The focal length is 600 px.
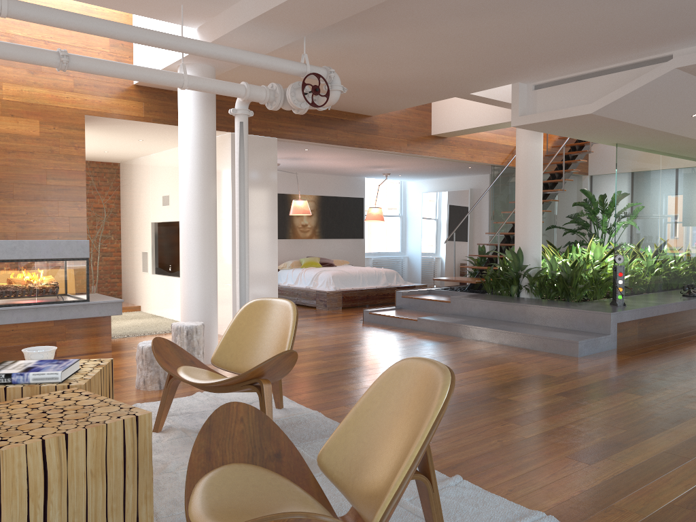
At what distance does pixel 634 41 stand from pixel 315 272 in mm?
6189

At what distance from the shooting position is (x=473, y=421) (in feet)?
12.1

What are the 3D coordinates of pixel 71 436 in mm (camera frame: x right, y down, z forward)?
(-869, 550, 1895)

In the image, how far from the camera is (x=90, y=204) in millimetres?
9145

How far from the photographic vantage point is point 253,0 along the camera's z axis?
412 centimetres

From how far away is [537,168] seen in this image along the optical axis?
293 inches

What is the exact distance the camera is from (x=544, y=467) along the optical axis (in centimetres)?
295

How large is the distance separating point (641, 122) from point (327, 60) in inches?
128

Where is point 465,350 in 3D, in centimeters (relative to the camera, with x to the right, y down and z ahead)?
(117, 89, 599)

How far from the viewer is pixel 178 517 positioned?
7.91 ft

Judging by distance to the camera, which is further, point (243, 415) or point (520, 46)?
point (520, 46)

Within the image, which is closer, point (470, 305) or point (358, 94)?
point (358, 94)

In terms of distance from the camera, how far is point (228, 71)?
5.77 metres

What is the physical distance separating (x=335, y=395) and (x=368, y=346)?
1.91m

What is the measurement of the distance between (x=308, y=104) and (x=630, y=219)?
4822 millimetres

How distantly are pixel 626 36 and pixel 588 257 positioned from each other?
374 cm

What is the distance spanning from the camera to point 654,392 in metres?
4.38

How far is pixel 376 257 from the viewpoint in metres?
13.0

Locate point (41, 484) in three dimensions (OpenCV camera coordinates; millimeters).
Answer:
(-929, 679, 1828)

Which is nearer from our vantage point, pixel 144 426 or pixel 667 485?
pixel 144 426

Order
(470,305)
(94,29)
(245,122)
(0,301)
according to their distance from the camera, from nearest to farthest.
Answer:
(94,29), (245,122), (0,301), (470,305)

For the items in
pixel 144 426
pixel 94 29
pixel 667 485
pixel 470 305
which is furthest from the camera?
pixel 470 305

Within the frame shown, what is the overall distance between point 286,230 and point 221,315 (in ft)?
15.2
